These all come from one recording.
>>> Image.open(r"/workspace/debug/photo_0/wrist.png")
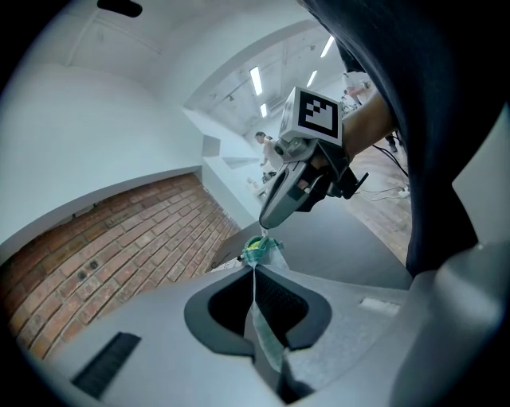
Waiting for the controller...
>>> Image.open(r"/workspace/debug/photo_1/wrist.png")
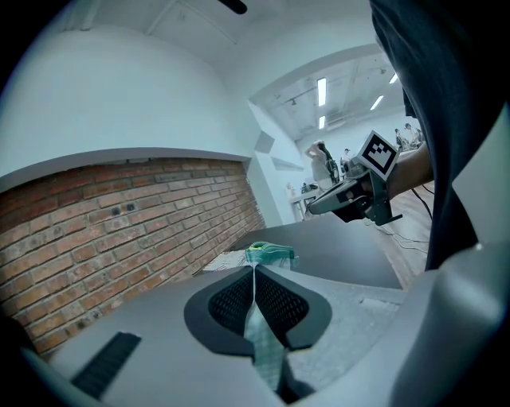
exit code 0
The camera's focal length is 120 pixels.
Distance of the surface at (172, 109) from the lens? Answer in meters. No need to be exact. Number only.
0.54

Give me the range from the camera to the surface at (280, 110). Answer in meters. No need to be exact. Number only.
2.75

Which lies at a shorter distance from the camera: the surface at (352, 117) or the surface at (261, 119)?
surface at (261, 119)

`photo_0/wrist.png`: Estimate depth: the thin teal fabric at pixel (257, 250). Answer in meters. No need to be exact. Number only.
0.12

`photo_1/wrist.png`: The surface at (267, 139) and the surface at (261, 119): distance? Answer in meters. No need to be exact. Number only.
0.25

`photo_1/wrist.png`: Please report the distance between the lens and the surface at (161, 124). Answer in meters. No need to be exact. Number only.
0.48

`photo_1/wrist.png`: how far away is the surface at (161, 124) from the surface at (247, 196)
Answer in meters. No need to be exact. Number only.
0.92

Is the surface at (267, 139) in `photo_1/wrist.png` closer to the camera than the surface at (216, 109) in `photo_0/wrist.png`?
Yes.

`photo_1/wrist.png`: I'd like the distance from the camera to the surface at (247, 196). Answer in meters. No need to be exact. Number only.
1.21

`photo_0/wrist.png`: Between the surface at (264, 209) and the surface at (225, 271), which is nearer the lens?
surface at (225, 271)

